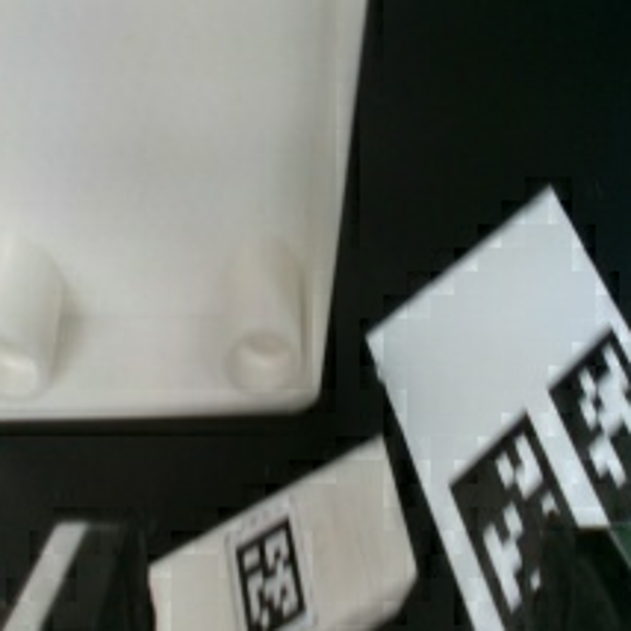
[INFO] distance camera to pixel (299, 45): 15.7 centimeters.
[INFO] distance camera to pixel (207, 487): 20.0 centimeters.
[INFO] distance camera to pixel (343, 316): 23.2 centimeters.
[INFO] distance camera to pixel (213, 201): 18.7 centimeters.
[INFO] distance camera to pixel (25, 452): 19.7 centimeters.
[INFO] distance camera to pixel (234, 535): 16.6 centimeters.
